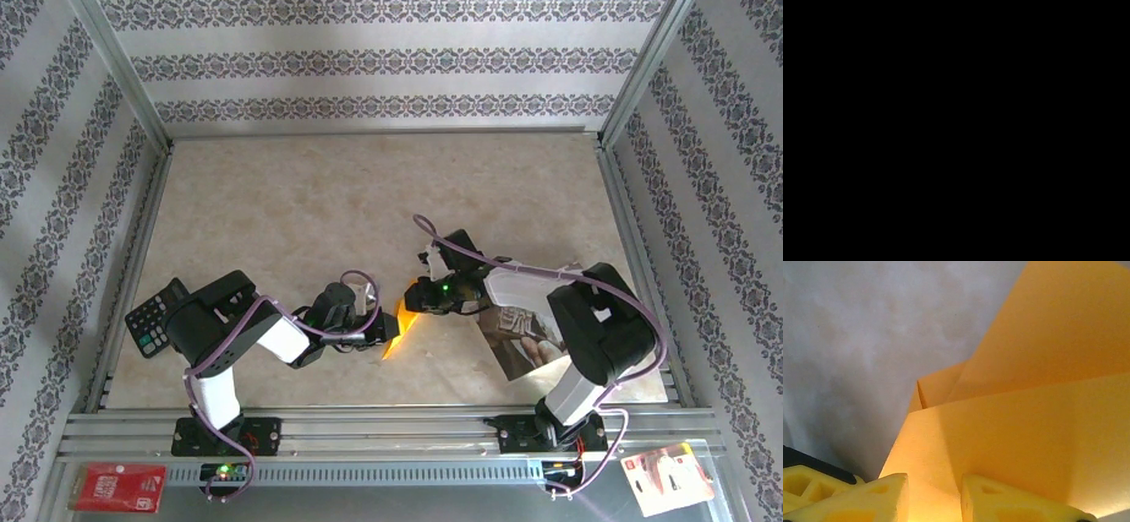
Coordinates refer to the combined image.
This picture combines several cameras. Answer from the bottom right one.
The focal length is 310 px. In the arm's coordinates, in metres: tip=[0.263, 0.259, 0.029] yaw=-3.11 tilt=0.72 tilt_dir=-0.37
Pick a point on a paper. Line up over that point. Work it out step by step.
Paper: at (1059, 385)
Going straight down, the gripper lands at: (942, 484)
Gap right in the image ≈ 0.031 m
Gap up in the image ≈ 0.035 m
Image right, in the arm's axes = (cos(yaw), sin(yaw)) = (cos(-3.11), sin(-3.11)) = (-1.000, -0.032)
Image up, in the arm's axes = (-sin(yaw), cos(yaw)) = (0.032, -1.000)
Move = gap right × image right + gap up × image up = 0.031 × (-1.000, -0.032) + 0.035 × (0.032, -1.000) = (-0.030, -0.036) m
Target = tip + move = (0.263, 0.259) + (-0.030, -0.036) = (0.233, 0.223) m
Distance to move = √((-0.030)² + (-0.036)²) = 0.047 m
Lined up before the move (within 0.02 m)? 0.047 ≥ 0.02, so no
